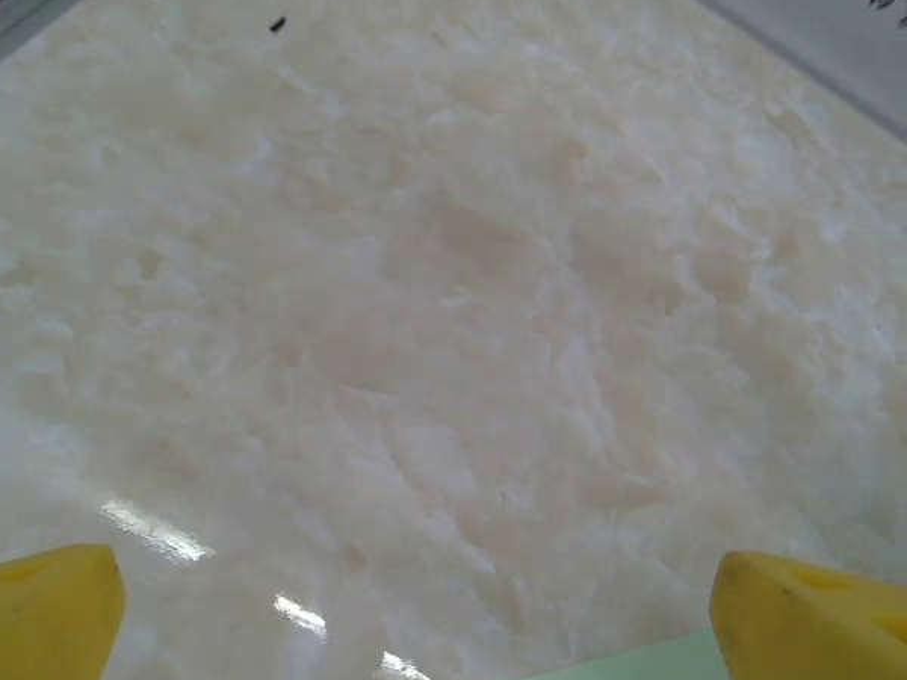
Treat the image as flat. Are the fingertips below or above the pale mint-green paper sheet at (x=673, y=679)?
Above.

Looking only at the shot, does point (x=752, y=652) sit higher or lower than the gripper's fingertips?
Lower.

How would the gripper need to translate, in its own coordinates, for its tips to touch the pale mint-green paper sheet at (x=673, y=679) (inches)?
Right 4.3 in / down 6.3 in / forward 3.8 in.

